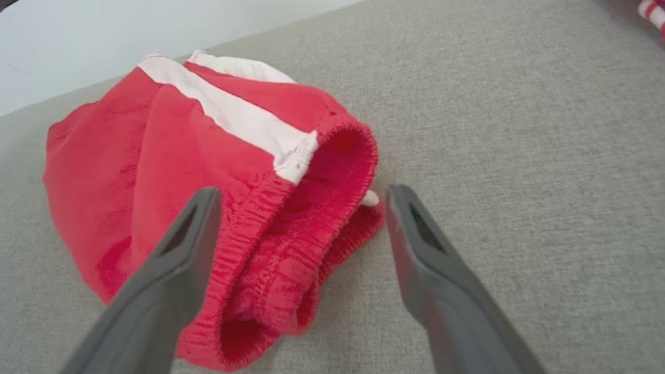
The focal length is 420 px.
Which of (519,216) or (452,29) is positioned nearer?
(519,216)

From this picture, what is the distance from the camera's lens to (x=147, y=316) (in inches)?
2.81

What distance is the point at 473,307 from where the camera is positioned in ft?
0.245

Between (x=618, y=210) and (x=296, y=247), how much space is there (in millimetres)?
131

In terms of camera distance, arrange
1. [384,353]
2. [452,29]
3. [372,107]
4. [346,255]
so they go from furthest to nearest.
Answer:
1. [452,29]
2. [372,107]
3. [346,255]
4. [384,353]

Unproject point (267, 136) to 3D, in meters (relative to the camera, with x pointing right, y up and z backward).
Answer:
(-0.031, 0.024, -0.194)

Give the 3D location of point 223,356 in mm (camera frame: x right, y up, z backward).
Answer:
(-40, -63, -151)

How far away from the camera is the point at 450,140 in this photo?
22.1 centimetres

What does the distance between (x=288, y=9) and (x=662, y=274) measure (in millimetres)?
567

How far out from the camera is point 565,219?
17.4 cm

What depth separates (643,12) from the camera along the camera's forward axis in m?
0.225

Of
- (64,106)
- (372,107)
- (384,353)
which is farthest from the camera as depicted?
(64,106)

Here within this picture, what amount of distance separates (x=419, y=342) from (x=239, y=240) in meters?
0.079

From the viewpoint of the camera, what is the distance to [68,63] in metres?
0.704

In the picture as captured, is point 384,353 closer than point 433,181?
Yes

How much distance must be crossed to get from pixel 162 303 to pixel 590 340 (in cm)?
14.1

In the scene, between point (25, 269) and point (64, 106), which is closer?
point (25, 269)

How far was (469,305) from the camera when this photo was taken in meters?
0.075

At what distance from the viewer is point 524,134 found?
0.689 ft

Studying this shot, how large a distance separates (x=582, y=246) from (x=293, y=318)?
11.6 centimetres

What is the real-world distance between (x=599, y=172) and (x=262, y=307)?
0.508 feet

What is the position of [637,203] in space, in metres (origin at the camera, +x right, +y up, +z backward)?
(0.124, -0.007, -0.170)

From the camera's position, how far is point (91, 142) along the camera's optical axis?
0.288 metres
